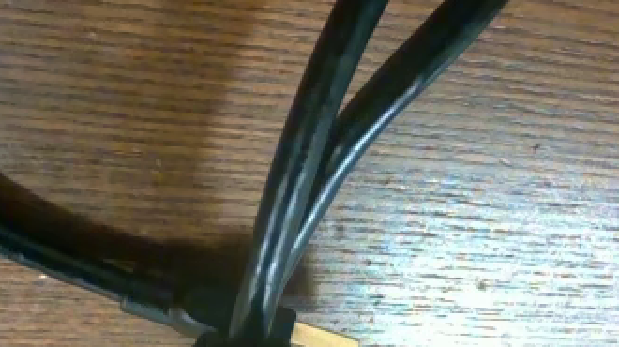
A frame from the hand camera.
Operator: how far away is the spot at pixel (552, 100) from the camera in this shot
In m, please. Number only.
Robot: 0.111
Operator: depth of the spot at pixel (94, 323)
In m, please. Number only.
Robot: 0.114
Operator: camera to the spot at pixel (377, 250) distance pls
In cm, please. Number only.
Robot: 11.8
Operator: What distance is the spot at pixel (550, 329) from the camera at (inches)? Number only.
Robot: 5.3
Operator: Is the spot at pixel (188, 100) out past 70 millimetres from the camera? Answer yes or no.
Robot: yes
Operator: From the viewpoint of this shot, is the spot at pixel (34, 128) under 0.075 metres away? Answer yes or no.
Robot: no
